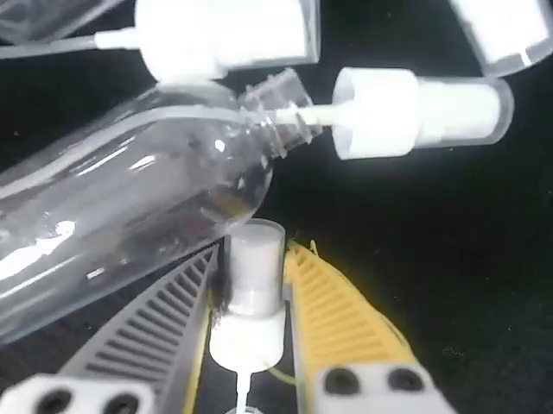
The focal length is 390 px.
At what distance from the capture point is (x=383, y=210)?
0.138 metres

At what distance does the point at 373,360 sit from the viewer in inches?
3.30

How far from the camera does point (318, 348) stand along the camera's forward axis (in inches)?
3.56

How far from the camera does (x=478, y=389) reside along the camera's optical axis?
157mm

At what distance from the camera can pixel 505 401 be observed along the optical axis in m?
0.158

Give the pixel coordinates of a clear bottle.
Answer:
(130, 194)

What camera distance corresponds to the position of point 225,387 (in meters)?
0.170

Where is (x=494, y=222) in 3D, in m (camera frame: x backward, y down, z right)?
(-0.135, 0.008, 0.078)

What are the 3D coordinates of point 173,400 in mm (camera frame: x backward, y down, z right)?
(-80, 41, -19)

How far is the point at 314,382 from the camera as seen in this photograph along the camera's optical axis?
78 mm

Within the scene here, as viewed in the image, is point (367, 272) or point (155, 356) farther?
point (367, 272)

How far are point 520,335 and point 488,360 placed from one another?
15mm

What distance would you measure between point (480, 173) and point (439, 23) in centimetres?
4.9

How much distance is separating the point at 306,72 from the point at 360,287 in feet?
0.264

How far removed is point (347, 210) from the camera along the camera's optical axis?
13.9cm

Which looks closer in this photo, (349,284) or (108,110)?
(349,284)

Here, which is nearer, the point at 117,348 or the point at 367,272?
the point at 117,348

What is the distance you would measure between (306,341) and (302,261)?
0.034 m
